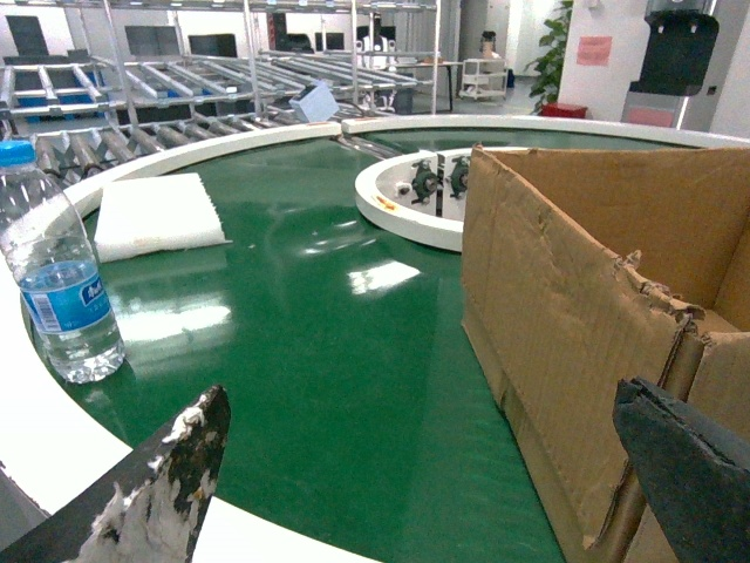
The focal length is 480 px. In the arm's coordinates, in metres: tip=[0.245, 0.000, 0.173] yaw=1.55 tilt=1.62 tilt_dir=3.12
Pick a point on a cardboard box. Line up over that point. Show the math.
Cardboard box: at (563, 305)
Spot straight below the gripper: below the image
Gap right in the image ≈ 0.091 m
Gap up in the image ≈ 0.158 m
Image right, in the arm's axes = (cos(yaw), sin(yaw)) = (cos(1.55), sin(1.55)) = (0.021, 1.000)
Image up, in the arm's axes = (-sin(yaw), cos(yaw)) = (-1.000, 0.021)
Move = gap right × image right + gap up × image up = 0.091 × (0.021, 1.000) + 0.158 × (-1.000, 0.021) = (-0.156, 0.094) m
New position = tip + move = (0.245, 0.000) + (-0.156, 0.094) = (0.089, 0.094) m
Distance to move = √((-0.156)² + 0.094²) = 0.182 m
Lined up before the move (within 0.02 m)? 0.182 ≥ 0.02, so no
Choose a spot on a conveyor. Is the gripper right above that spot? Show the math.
Conveyor: at (316, 341)
Spot straight below the gripper: below the image
Gap right in the image ≈ -0.084 m
Gap up in the image ≈ 0.350 m
Image right, in the arm's axes = (cos(yaw), sin(yaw)) = (cos(1.55), sin(1.55)) = (0.021, 1.000)
Image up, in the arm's axes = (-sin(yaw), cos(yaw)) = (-1.000, 0.021)
Move = gap right × image right + gap up × image up = -0.084 × (0.021, 1.000) + 0.350 × (-1.000, 0.021) = (-0.352, -0.077) m
New position = tip + move = (0.245, 0.000) + (-0.352, -0.077) = (-0.107, -0.077) m
Distance to move = √((-0.352)² + (-0.077)²) = 0.360 m
Lined up (within 0.02 m)? 0.360 ≥ 0.02, so no
